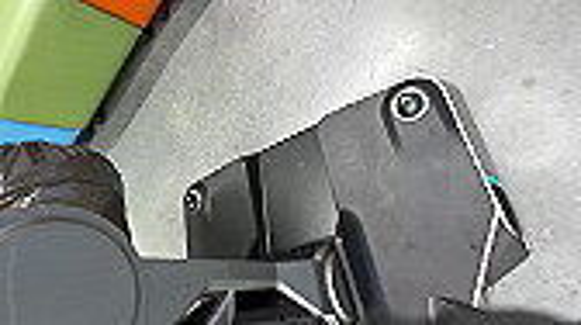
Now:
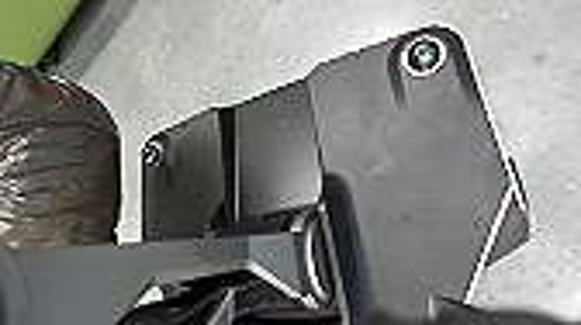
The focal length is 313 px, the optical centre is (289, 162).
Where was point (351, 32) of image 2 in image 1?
[354, 74]
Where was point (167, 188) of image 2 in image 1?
[208, 230]
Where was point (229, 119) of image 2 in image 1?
[255, 166]
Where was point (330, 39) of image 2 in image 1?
[337, 81]
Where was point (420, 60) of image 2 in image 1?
[407, 109]
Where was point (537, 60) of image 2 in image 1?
[527, 84]
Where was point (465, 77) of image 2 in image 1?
[446, 119]
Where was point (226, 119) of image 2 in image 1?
[252, 166]
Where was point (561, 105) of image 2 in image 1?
[556, 123]
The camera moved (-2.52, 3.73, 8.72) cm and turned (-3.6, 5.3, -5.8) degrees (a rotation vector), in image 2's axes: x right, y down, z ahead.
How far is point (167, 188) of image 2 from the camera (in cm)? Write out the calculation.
In image 1: (208, 230)
Lens distortion: small
With the camera's turn undone = (208, 230) rotated by (3.6, -5.3, 5.8) degrees = (172, 201)
Disparity in y = 201 - 188 = 13 px
Pixels from centre = 201 - 162 = 39 px
Depth = (focal length · move down - pixels from centre · move ahead) / disparity = (313 · 3.73 - 39 · 8.72) / 13 = (1167.49 - 340.08) / 13 = 827.41 / 13 = 63.6 cm
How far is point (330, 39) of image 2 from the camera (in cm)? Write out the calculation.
In image 1: (337, 81)
Lens distortion: small
With the camera's turn undone = (337, 81) rotated by (3.6, -5.3, 5.8) degrees = (317, 65)
Disparity in y = 65 - 39 = 26 px
Pixels from centre = 65 - 162 = -97 px
Depth = (focal length · move down - pixels from centre · move ahead) / disparity = (313 · 3.73 - (-97) · 8.72) / 26 = (1167.49 - (-845.84)) / 26 = 2013.33 / 26 = 77.4 cm
